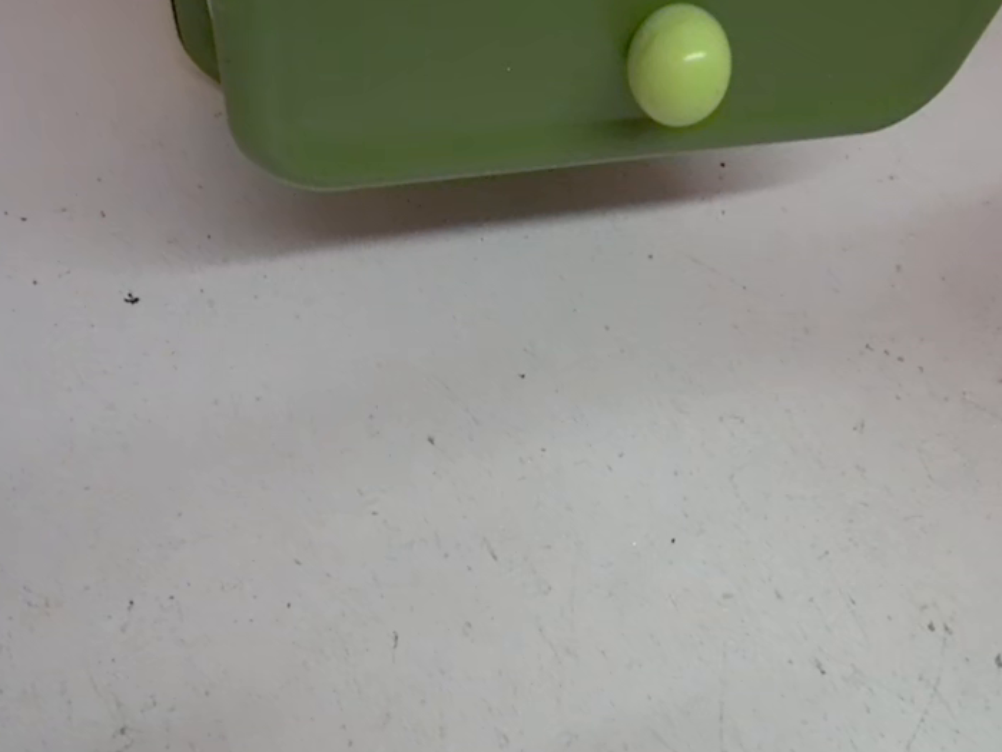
Prompt: Is the light-green knob too wide to go between the gripper's fingers at their full opening of 40 mm?
Response: no

Prompt: Does the light-green knob have to move left or right to be centred horizontally in the picture?
Response: left

